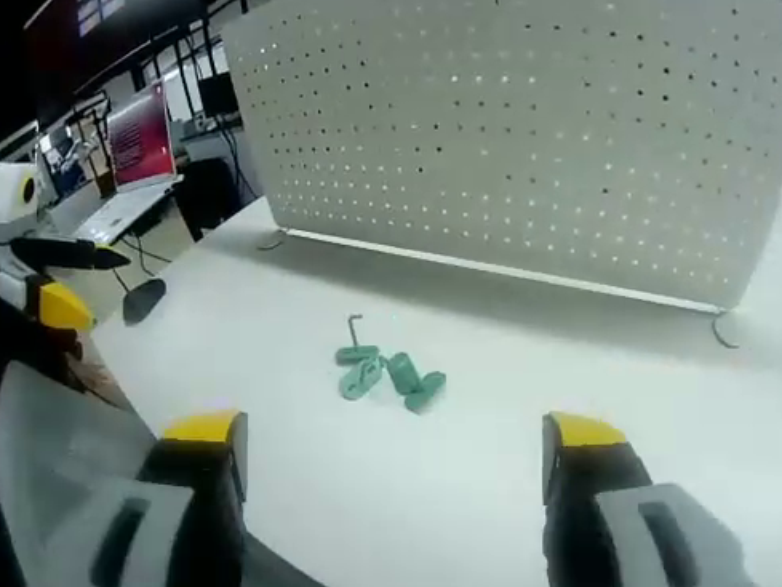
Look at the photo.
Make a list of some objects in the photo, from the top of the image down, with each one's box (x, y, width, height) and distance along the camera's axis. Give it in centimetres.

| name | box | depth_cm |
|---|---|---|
| large black monitor | [198, 72, 40, 45] | 238.2 |
| laptop | [75, 83, 106, 162] | 65.3 |
| black computer mouse | [123, 278, 43, 47] | 44.5 |
| green plastic part | [334, 345, 45, 21] | 33.3 |
| green plastic part | [385, 352, 36, 43] | 29.6 |
| green plastic part | [339, 358, 43, 42] | 30.7 |
| green plastic part | [405, 371, 41, 43] | 28.1 |

